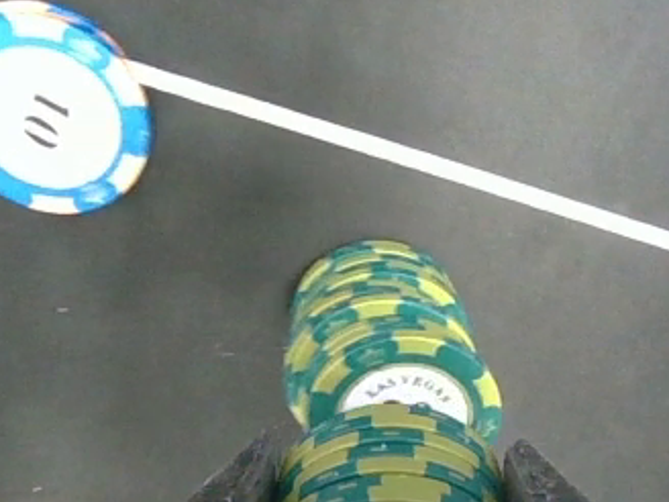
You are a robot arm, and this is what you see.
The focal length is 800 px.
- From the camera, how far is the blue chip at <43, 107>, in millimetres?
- Looks like 168 mm.
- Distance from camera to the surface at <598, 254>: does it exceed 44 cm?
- Nope
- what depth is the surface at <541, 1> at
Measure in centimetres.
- Close to 16.8 cm.
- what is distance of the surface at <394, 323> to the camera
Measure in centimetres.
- The camera is 15.7 cm from the surface at <394, 323>.
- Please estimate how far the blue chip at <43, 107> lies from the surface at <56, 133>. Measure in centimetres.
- 0.5 cm or so.
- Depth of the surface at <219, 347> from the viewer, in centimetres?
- About 20.4 cm from the camera.
